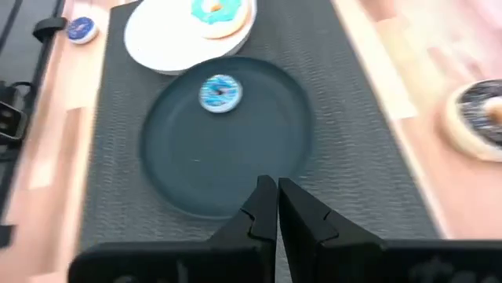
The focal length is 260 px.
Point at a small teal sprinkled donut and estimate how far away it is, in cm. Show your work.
Pixel: (220, 93)
Edges: (199, 93), (241, 93)
Apparent span = 241 − 199 = 42 px
Physical span ≈ 5.1 cm
Depth = focal length × physical span / apparent span = 260 × 5.1 / 42 = 31.6 cm
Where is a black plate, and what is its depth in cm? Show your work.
Pixel: (208, 150)
Edges: (151, 179), (299, 86)
Apparent span = √((299 − 151)² + (179 − 86)²) = 175 px
Physical span ≈ 19.0 cm
Depth = focal length × physical span / apparent span = 260 × 19.0 / 175 = 28.2 cm
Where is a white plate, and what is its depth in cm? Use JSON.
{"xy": [168, 46], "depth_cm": 37.5}
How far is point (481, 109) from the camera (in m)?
0.24
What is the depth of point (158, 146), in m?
0.29
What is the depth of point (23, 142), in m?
0.35
